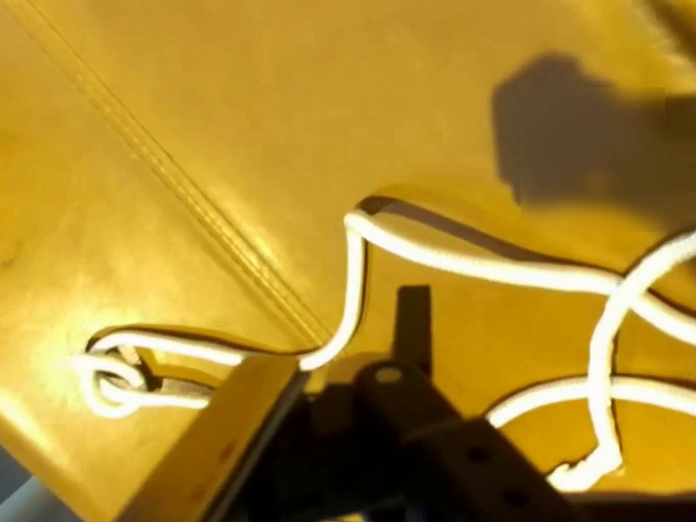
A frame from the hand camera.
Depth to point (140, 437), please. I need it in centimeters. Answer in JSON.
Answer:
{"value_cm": 38.9}
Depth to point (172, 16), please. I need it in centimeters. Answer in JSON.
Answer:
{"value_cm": 27.0}
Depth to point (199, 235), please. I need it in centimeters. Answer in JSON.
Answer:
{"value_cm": 31.6}
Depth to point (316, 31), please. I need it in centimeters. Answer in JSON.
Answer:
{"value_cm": 24.2}
